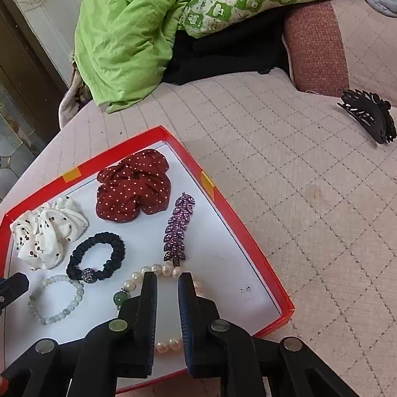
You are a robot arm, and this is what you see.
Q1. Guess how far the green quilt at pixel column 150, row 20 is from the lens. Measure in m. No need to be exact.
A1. ~0.33 meters.

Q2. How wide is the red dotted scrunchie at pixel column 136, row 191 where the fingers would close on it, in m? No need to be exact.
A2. ~0.07 meters.

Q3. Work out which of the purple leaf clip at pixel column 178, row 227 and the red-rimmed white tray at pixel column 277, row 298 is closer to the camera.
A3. The red-rimmed white tray.

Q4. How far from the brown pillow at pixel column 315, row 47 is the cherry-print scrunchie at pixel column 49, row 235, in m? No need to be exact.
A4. ~0.47 meters.

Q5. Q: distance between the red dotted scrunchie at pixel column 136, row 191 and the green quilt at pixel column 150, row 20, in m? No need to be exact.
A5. ~0.37 meters.

